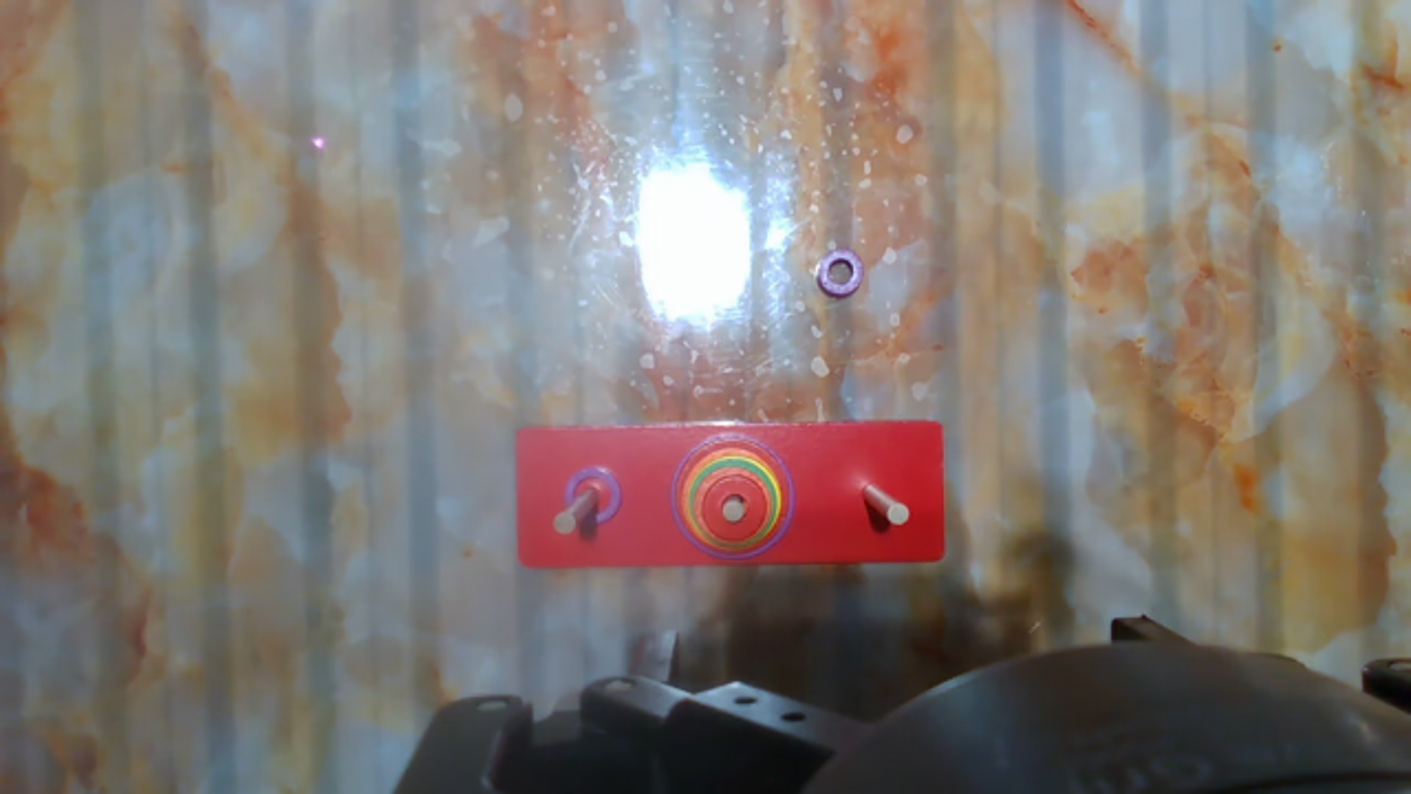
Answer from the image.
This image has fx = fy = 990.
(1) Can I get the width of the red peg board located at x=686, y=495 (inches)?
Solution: 2.3 inches.
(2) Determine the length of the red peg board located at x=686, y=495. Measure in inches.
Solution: 7.0 inches.
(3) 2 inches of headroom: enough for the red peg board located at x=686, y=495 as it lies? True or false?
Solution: False.
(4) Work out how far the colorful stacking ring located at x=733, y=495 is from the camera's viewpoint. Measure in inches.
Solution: 14.4 inches.
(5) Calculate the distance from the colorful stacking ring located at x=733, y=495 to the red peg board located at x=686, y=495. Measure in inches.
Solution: 1.0 inches.
